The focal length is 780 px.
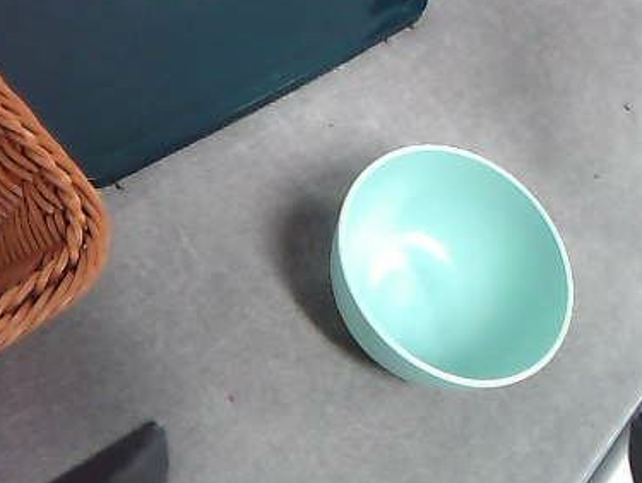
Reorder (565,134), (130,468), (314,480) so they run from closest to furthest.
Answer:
(130,468) < (314,480) < (565,134)

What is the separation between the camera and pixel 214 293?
362mm

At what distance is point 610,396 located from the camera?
1.355ft

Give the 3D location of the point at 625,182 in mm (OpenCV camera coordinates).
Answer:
(197, -39, 489)

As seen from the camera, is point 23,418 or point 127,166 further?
point 127,166

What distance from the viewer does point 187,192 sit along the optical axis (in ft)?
1.245

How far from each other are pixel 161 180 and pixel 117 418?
0.114m

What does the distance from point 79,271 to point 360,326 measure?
0.121 m

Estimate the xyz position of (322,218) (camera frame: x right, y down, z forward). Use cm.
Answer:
(0.1, -1.2, 40.1)

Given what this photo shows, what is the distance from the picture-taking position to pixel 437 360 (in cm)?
37.7

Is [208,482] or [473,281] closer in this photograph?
[208,482]

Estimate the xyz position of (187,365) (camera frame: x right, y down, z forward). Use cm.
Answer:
(-5.7, 5.4, 34.3)

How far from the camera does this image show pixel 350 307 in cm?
34.2

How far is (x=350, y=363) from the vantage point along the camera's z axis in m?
0.371

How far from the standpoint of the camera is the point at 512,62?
19.69 inches

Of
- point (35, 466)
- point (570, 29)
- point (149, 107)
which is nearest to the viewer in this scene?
point (35, 466)

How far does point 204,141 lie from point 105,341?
113 millimetres

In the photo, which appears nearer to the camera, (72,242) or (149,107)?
(72,242)

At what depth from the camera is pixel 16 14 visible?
386 millimetres

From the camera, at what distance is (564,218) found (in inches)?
18.03

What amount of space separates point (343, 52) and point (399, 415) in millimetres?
209

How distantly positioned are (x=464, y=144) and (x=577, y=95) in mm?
110

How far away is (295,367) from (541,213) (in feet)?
0.476
